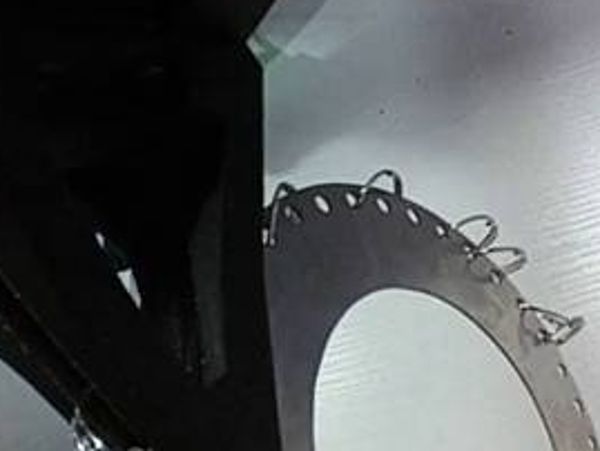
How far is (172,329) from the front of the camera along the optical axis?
5.08 inches

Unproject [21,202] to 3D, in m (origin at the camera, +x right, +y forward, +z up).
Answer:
(-0.039, 0.102, 0.003)

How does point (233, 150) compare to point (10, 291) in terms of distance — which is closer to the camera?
point (10, 291)

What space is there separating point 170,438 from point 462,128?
390mm

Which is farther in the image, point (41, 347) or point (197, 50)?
point (197, 50)

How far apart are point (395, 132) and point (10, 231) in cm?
40.4

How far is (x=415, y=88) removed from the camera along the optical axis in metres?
0.495

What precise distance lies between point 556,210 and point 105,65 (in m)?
0.340

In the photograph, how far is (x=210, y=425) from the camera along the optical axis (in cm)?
10.9

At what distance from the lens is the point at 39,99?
0.362 ft

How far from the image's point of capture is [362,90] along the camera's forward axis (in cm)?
51.6

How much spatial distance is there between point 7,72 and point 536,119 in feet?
1.269

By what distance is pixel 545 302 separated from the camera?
0.395 meters

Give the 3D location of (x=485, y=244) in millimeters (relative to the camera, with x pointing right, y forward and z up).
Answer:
(104, 425, -12)

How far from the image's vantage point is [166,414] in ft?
0.345

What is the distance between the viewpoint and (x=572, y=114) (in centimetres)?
43.3

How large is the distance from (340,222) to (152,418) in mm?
77

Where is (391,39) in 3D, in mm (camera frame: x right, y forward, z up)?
(66, 524, 129)

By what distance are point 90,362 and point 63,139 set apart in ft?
0.121

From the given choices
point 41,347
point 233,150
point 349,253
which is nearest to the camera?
point 41,347

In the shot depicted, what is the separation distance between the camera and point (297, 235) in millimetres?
160

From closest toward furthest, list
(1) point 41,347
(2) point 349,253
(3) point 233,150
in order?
(1) point 41,347 → (3) point 233,150 → (2) point 349,253
